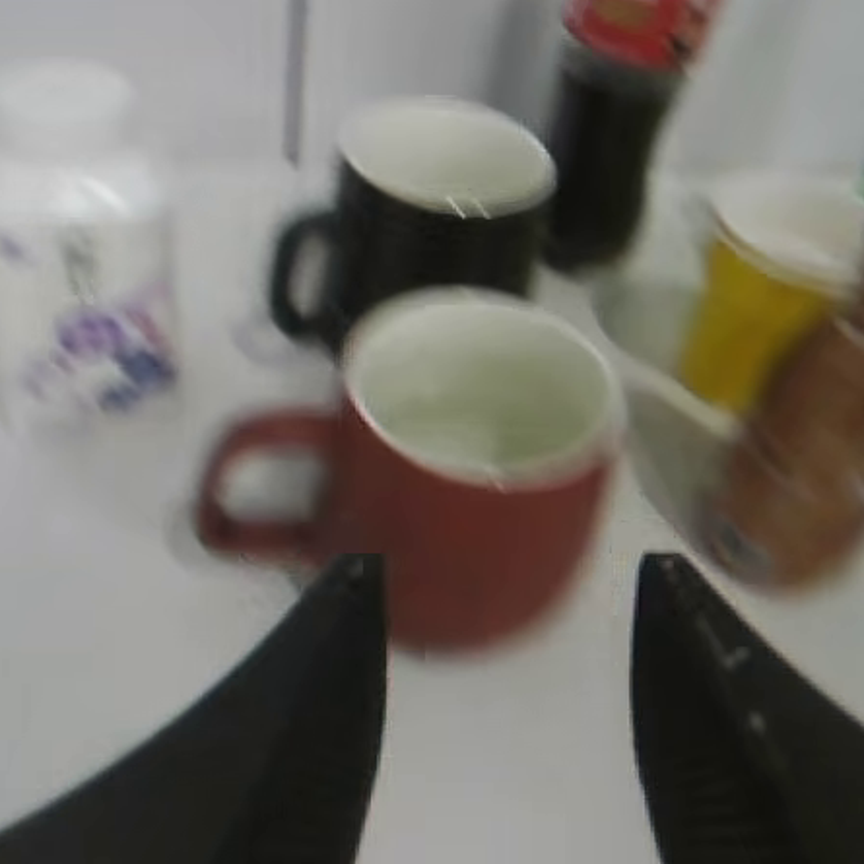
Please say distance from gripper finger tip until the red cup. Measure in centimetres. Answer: approx. 16.9 centimetres
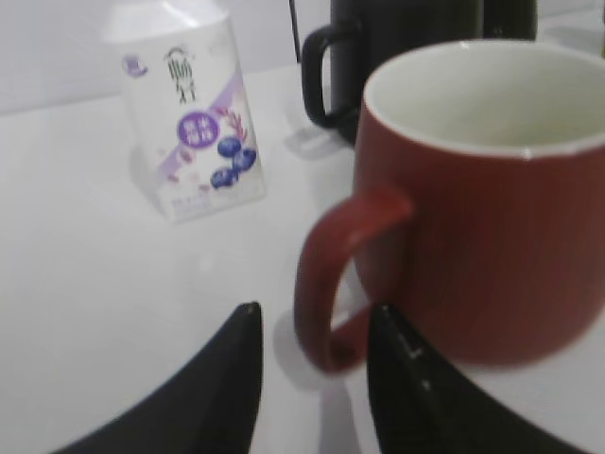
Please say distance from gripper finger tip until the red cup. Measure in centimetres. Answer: approx. 5.1 centimetres
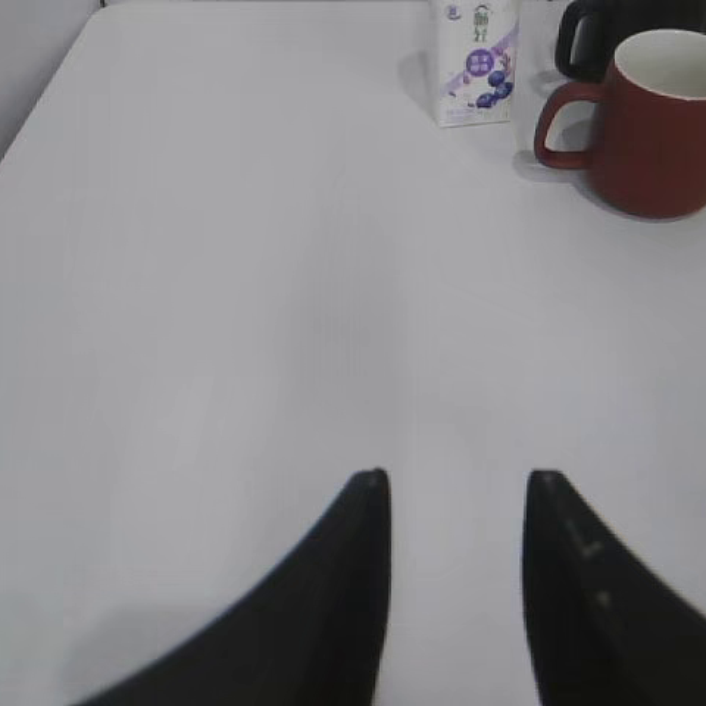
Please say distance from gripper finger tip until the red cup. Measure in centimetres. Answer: approx. 32.8 centimetres
